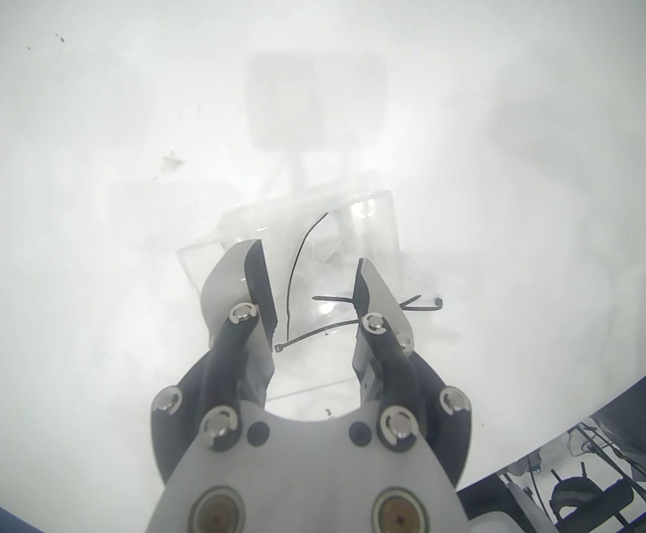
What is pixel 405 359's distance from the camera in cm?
7.2

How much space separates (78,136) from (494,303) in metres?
0.279

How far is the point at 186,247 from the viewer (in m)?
0.144

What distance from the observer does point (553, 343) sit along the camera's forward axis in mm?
187

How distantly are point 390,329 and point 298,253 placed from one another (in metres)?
0.084

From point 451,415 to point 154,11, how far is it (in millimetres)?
204

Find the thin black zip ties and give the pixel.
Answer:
(310,334)

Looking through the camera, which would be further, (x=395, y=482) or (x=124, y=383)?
(x=124, y=383)

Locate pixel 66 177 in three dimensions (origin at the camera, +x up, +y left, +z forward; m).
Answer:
(0.050, 0.140, 0.127)

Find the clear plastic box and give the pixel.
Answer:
[392, 221]

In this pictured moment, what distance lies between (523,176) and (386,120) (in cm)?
9.3

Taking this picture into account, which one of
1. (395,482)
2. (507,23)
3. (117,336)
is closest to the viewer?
(395,482)

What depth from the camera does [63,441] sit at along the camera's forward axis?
0.648ft

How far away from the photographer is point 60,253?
5.55 inches

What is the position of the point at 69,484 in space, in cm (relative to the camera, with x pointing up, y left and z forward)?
(-23.2, 26.0, 22.1)

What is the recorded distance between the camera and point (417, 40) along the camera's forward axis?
11.4 centimetres

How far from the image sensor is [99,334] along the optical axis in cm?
16.2

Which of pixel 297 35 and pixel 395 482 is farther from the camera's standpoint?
pixel 297 35

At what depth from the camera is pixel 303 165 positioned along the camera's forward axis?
133 millimetres
